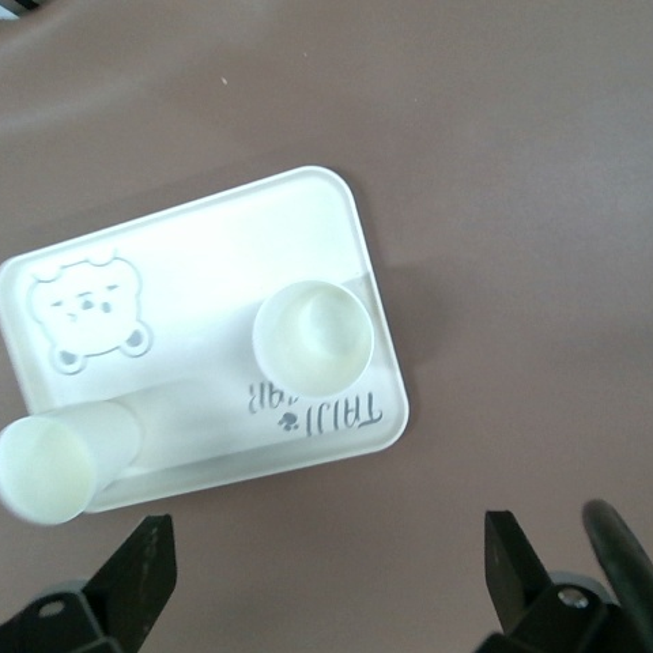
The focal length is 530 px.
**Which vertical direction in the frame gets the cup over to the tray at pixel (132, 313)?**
up

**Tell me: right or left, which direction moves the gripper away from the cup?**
right

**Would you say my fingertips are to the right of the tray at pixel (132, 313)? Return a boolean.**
true

